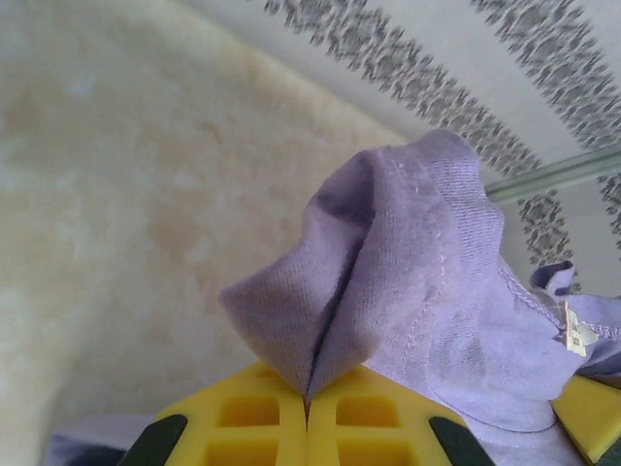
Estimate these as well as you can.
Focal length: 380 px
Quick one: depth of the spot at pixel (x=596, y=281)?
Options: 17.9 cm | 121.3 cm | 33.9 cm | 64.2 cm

64.2 cm

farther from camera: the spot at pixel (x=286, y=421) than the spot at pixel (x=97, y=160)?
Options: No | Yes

No

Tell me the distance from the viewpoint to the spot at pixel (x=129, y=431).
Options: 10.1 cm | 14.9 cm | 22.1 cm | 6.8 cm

22.1 cm

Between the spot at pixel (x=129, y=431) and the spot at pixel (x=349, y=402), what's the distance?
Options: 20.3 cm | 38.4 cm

20.3 cm

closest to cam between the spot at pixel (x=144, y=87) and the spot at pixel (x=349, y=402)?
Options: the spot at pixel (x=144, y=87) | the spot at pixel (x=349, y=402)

the spot at pixel (x=349, y=402)

